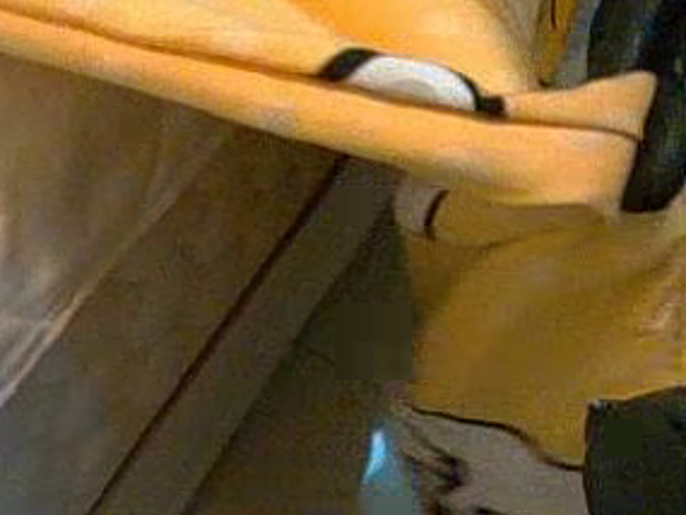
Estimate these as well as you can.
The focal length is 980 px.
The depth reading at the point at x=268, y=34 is 23.4 centimetres.
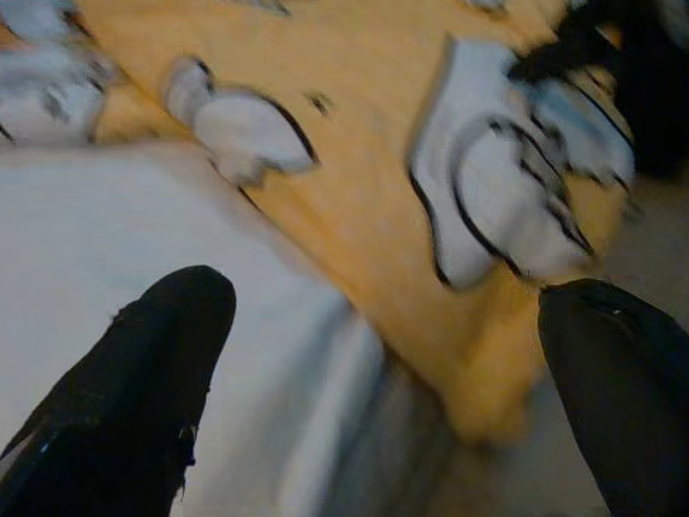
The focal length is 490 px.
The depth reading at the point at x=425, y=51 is 42.0 centimetres.
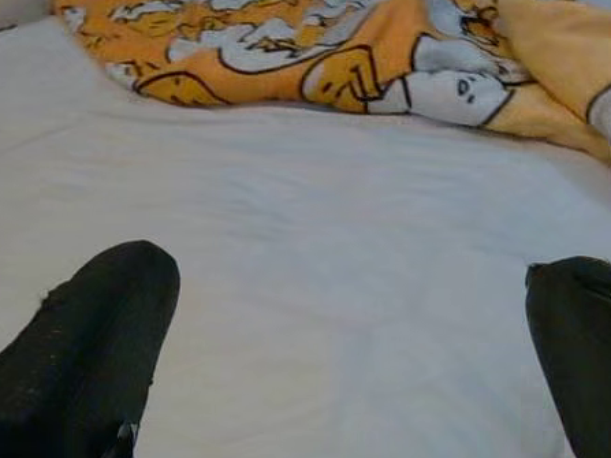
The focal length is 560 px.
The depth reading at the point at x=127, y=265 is 8.9 centimetres.
